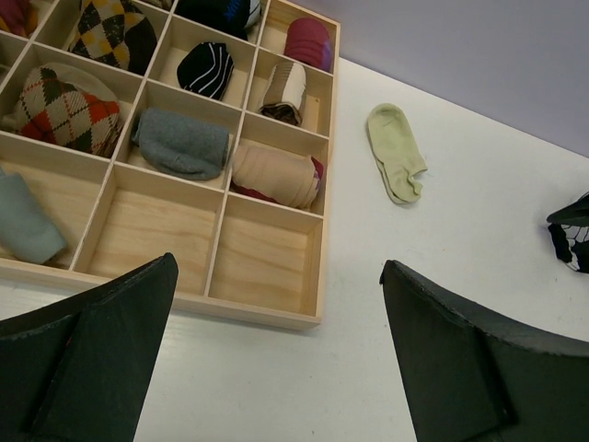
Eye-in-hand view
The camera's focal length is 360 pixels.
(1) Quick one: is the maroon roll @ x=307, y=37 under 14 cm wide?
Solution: yes
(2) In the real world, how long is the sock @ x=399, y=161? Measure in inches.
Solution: 6.0
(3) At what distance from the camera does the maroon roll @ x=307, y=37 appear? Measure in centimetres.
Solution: 49.0
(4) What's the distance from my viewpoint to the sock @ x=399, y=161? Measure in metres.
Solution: 0.518
